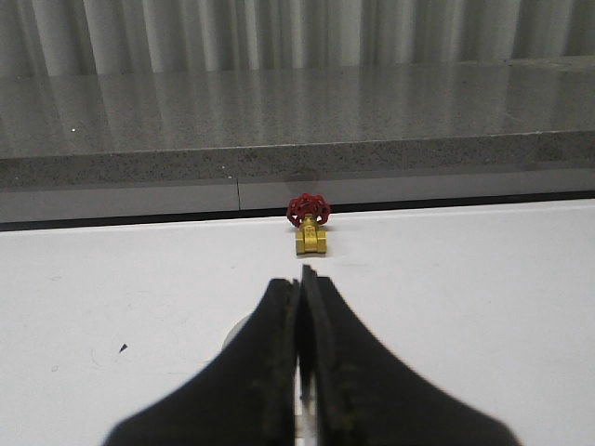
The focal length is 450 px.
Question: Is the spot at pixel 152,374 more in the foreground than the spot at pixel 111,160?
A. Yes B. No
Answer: A.

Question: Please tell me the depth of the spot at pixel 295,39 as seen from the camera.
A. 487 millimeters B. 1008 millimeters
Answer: B.

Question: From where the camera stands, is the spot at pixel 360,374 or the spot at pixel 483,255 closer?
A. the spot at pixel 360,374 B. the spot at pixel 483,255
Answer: A.

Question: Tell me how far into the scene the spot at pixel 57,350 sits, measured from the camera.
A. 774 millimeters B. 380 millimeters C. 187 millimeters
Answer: B.

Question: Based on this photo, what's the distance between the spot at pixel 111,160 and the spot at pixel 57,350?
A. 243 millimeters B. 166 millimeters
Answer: A.

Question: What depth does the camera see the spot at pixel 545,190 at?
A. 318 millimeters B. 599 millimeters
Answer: B.

